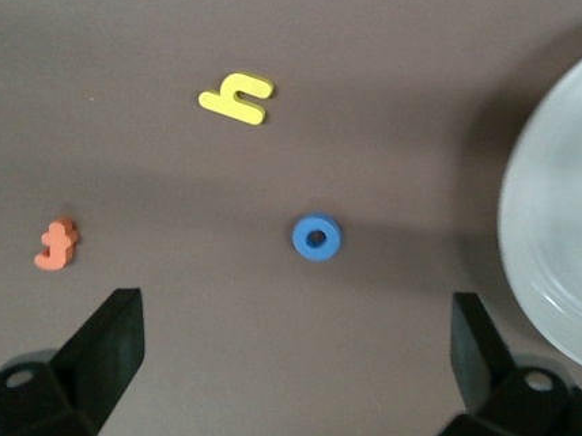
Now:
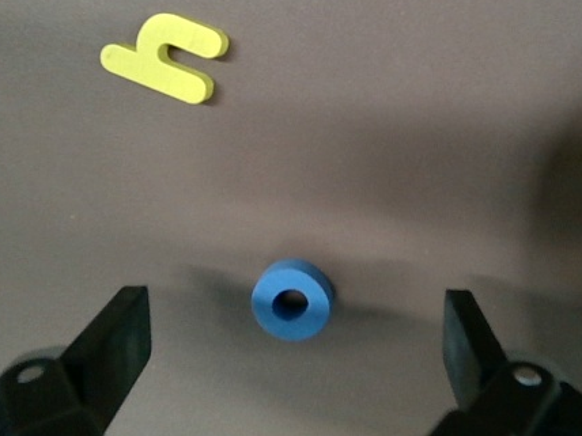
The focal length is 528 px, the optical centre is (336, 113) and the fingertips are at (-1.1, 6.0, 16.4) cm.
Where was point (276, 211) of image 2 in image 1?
[305, 183]
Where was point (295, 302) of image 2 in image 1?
[319, 237]
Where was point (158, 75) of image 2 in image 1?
[233, 108]
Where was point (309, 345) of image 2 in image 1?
[328, 263]
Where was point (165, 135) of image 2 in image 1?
[236, 142]
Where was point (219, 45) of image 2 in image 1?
[269, 90]
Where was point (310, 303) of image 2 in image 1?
[328, 237]
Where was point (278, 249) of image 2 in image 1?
[306, 206]
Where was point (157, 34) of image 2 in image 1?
[232, 85]
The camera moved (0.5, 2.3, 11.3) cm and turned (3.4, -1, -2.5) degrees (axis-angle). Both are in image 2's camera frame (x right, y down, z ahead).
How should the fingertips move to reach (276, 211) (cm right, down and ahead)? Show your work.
Match in image 1: (305, 183)
Lens distortion: small
Without the rotation = (305, 183) rotated by (-3.4, 1, 2.5) degrees = (310, 214)
Disparity in x = 310 - 276 = 34 px
Pixels from centre = 310 - 336 = -26 px
Depth = (focal length * move right - pixels from centre * move ahead) / disparity = (528 * 0.5 - (-26) * 11.3) / 34 = (264 - (-293.8)) / 34 = 557.8 / 34 = 16.4 cm
Right of the camera = (x - centre x) * depth / focal length = (276 - 336) * 16.4 / 528 = -1.9 cm
Down from the camera = (y - centre y) * depth / focal length = (211 - 113) * 16.4 / 528 = 3.0 cm
Offset = (right, down, depth) - fingertips = (-1.9, 3.0, 16.4) - (-1.1, 6.0, 16.4) = (-0.8, -3.0, 0.0) cm
Would closing now pinch that exact spot? no
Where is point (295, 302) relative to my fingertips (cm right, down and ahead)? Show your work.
Match in image 1: (319, 237)
Lens distortion: small
Without the rotation = (319, 237) rotated by (-3.4, 1, 2.5) degrees = (322, 270)
Disparity in y = 270 - 302 = -32 px
Pixels from centre = 270 - 113 = 157 px
Depth = (focal length * move down - pixels from centre * move ahead) / disparity = (528 * 2.3 - 157 * 11.3) / (-32) = (1214.4 - 1774.1) / (-32) = -559.7 / (-32) = 17.5 cm
Right of the camera = (x - centre x) * depth / focal length = (295 - 336) * 17.5 / 528 = -1.4 cm
Down from the camera = (y - centre y) * depth / focal length = (302 - 113) * 17.5 / 528 = 6.3 cm
Offset = (right, down, depth) - fingertips = (-1.4, 6.3, 17.5) - (-1.1, 6.0, 16.4) = (-0.3, 0.3, 1.1) cm
Would closing now pinch that exact spot? maybe
